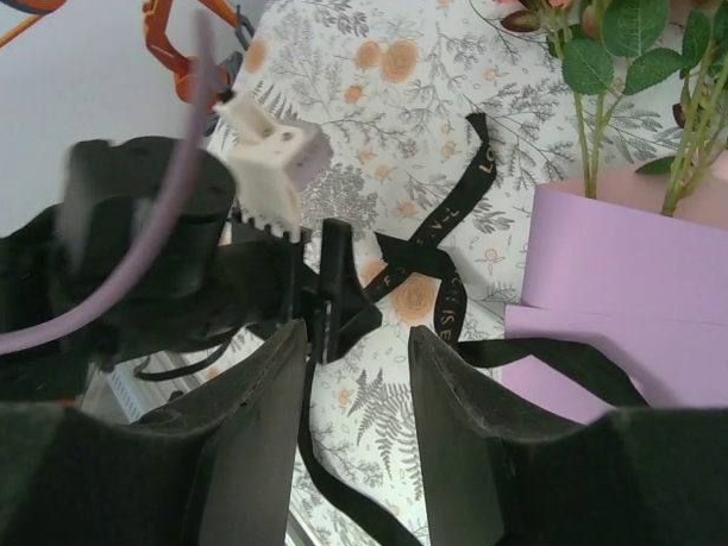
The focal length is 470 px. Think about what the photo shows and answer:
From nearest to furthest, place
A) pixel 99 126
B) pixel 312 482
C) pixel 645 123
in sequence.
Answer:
pixel 645 123
pixel 312 482
pixel 99 126

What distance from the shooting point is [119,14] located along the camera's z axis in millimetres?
525

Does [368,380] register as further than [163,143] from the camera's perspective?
Yes

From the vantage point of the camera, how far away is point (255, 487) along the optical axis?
79 millimetres

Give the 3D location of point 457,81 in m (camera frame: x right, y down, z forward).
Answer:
(0.080, -0.165, 0.403)

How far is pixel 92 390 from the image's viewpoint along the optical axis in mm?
746

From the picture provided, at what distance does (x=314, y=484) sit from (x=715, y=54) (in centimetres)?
46.5

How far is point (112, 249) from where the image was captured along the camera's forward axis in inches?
8.10

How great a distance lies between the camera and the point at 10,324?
20.6 centimetres

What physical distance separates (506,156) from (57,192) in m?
0.542

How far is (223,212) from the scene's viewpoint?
214 mm

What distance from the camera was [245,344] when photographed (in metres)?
0.538

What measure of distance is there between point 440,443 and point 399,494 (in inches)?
14.05

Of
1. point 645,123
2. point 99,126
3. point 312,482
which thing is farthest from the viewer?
point 99,126

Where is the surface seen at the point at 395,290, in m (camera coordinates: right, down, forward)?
(0.028, 0.016, 0.424)

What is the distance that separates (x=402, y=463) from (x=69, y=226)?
1.048 feet

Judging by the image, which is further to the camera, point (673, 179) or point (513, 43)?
point (513, 43)

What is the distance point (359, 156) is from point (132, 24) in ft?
1.076

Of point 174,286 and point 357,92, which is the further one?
point 357,92

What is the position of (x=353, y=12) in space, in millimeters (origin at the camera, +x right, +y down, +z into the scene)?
(-11, -268, 478)

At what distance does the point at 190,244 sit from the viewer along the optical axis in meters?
0.216

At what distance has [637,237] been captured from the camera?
273mm

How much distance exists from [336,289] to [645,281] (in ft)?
0.619
